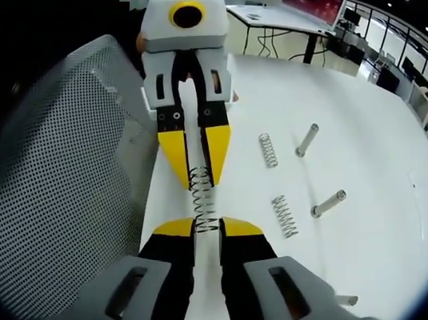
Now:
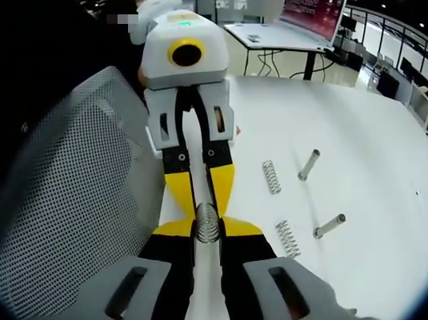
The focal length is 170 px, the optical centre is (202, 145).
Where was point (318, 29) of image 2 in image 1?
[320, 14]
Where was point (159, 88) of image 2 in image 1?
[157, 51]
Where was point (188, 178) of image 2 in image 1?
[182, 140]
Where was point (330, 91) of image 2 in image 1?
[330, 76]
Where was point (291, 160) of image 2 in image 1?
[289, 136]
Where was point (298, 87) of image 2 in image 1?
[297, 68]
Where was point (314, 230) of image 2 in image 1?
[312, 208]
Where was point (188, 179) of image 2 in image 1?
[182, 141]
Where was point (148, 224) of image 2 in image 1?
[137, 200]
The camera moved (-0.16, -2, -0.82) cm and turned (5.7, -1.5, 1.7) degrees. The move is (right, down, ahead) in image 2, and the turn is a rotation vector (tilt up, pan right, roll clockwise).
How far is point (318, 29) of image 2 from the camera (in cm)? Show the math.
In image 1: (320, 14)
Lens distortion: too large to triangulate
Depth by eye ≈ 30.9 cm
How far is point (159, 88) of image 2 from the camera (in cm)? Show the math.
In image 1: (157, 51)
Lens distortion: too large to triangulate
Depth by eye ≈ 15.0 cm
